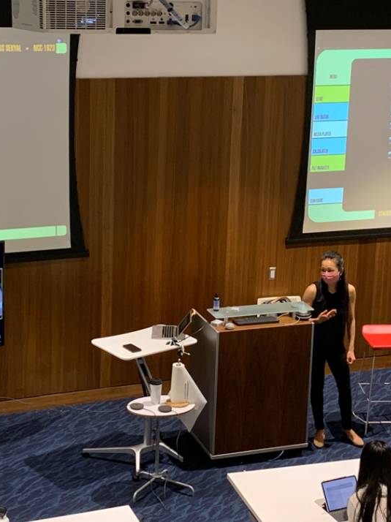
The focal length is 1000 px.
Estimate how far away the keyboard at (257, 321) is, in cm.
640.2
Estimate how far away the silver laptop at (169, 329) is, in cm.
634.4
